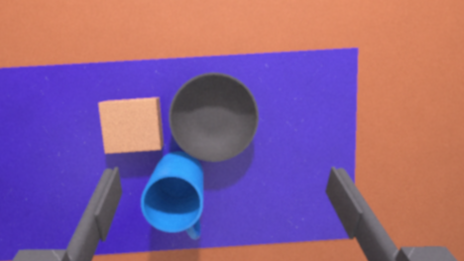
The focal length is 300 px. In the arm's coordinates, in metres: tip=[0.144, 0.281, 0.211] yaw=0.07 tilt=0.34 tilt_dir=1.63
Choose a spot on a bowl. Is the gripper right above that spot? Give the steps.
Bowl: pixel (213, 116)
Where the gripper would land: (211, 111)
Gap right in the picture: about 0.004 m
Gap up in the picture: about -0.007 m
Picture right, in the arm's axes = (cos(yaw), sin(yaw)) = (cos(0.07), sin(0.07)) = (0.998, 0.070)
Picture up, in the arm's axes = (-sin(yaw), cos(yaw)) = (-0.070, 0.998)
Move = gap right * picture right + gap up * picture up = 0.004 * (0.998, 0.070) + (-0.007) * (-0.070, 0.998) = (0.004, -0.007) m
Target = tip + move = (0.144, 0.281) + (0.004, -0.007) = (0.148, 0.274) m
Distance to move = sqrt(0.004^2 + (-0.007)^2) = 0.008 m
Lined up (within 0.02 m)? 0.008 < 0.02, so yes
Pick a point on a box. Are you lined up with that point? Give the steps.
Box: pixel (131, 125)
Where the gripper would land: (211, 111)
Gap right in the picture: about -0.111 m
Gap up in the picture: about -0.015 m
Picture right, in the arm's axes = (cos(yaw), sin(yaw)) = (cos(0.07), sin(0.07)) = (0.998, 0.070)
Picture up, in the arm's axes = (-sin(yaw), cos(yaw)) = (-0.070, 0.998)
Move = gap right * picture right + gap up * picture up = -0.111 * (0.998, 0.070) + (-0.015) * (-0.070, 0.998) = (-0.110, -0.023) m
Target = tip + move = (0.144, 0.281) + (-0.110, -0.023) = (0.034, 0.258) m
Distance to move = sqrt((-0.110)^2 + (-0.023)^2) = 0.112 m
Lined up (within 0.02 m)? 0.112 >= 0.02, so no
